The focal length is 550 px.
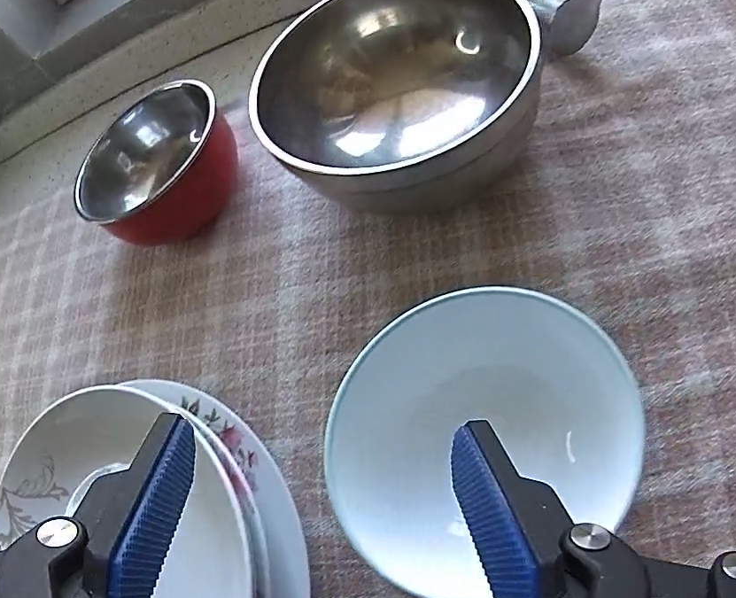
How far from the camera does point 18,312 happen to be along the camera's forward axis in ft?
1.232

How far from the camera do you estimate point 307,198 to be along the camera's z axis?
31.2cm

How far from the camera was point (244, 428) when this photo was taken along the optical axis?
0.782ft

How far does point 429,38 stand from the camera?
0.266 metres

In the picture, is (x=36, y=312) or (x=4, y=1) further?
(x=4, y=1)

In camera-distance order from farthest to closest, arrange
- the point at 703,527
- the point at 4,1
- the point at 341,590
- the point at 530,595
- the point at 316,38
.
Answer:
the point at 4,1 > the point at 316,38 > the point at 341,590 > the point at 703,527 > the point at 530,595

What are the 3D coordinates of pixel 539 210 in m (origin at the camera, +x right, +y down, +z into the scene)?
(0.086, -0.043, 0.260)

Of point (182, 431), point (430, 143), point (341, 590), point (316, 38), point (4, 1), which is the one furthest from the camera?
point (4, 1)

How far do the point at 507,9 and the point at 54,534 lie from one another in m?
0.267

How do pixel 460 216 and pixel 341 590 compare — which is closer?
pixel 341 590

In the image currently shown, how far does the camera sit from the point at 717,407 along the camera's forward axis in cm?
19.8

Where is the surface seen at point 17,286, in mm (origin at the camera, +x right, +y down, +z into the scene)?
(-293, -9, 390)

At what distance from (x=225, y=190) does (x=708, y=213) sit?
0.268 metres

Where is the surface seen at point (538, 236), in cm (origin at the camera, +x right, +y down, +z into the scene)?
(8.3, -3.0, 25.5)

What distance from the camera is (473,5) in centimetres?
24.7

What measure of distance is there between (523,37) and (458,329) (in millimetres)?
139

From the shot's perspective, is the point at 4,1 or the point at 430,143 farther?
the point at 4,1

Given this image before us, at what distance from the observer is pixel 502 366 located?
0.205 meters

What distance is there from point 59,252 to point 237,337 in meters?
0.205

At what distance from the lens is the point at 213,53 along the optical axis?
1.562ft

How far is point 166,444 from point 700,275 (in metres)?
0.230

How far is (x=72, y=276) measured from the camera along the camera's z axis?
0.365m

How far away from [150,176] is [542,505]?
0.339m
